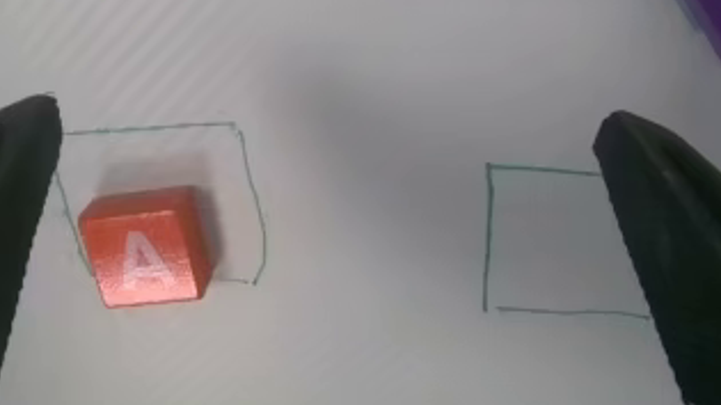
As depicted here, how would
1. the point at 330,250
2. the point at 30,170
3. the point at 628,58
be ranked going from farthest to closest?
the point at 330,250 > the point at 628,58 > the point at 30,170

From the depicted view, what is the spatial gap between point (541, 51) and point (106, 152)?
0.119 m

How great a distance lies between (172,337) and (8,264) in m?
0.136

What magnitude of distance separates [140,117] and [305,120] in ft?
0.150

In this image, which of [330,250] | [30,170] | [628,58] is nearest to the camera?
[30,170]

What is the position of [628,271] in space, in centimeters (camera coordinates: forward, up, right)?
(21.5, -1.8, 7.2)

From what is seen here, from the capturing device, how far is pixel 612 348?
0.742ft

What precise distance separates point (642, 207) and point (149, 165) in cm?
13.3

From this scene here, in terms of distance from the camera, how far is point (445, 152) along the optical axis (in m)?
0.201

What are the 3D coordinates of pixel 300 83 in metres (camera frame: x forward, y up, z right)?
(0.194, 0.031, -0.016)

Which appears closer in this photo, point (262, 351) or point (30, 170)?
point (30, 170)

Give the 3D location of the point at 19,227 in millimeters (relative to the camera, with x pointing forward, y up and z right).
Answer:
(103, -4, -50)

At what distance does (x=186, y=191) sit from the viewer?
0.668 ft

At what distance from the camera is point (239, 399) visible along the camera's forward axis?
239 mm

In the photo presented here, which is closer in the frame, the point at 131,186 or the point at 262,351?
the point at 131,186

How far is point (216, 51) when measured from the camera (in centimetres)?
19.0

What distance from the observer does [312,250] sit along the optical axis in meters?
0.215

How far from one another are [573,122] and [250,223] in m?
0.091

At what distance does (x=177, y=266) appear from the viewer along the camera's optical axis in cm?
20.1

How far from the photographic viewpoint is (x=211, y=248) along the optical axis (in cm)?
21.6

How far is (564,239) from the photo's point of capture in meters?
0.212

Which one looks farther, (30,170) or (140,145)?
(140,145)
